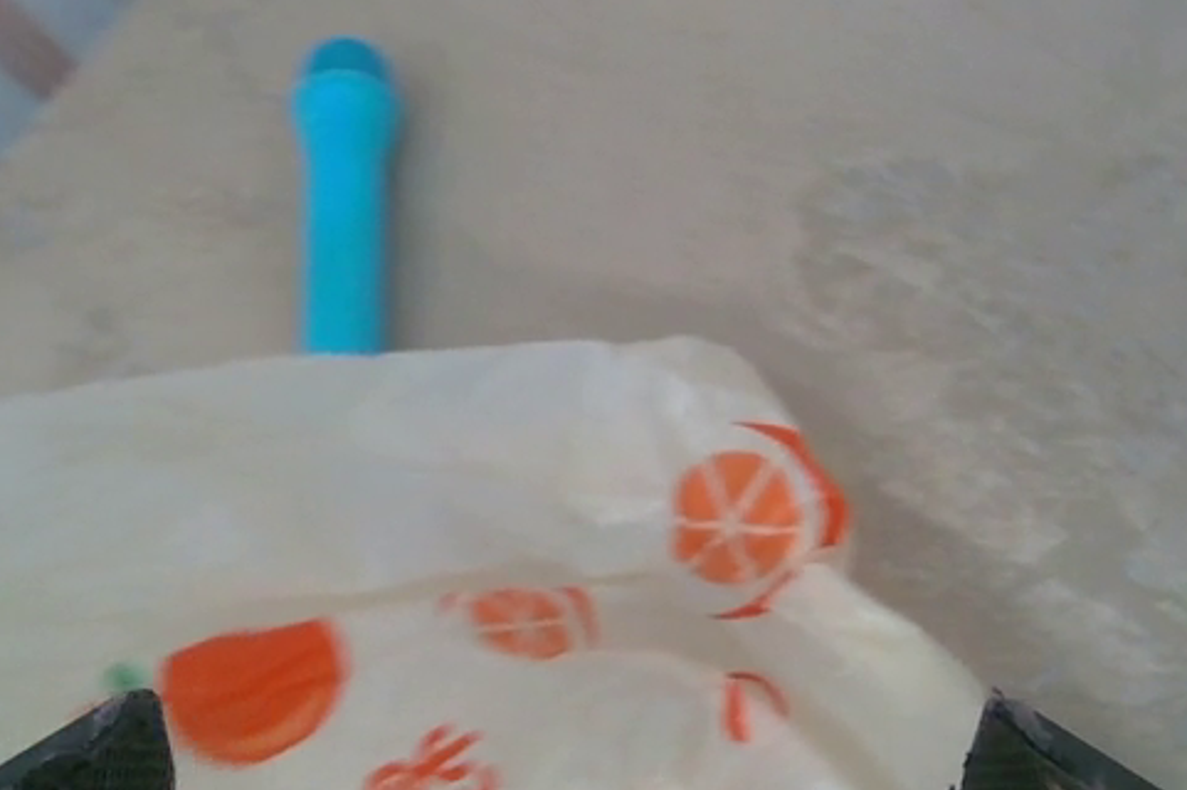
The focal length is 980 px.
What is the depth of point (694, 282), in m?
0.377
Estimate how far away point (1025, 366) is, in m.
0.322
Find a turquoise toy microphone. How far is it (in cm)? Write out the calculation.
Pixel: (346, 102)
Endpoints: (304, 196), (386, 196)
Span in the image = 386 - 304 = 82 px
Actual span ≈ 3.5 cm
Depth = focal length · actual span / span in the image = 980 · 3.5 / 82 = 41.8 cm
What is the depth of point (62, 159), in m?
0.549
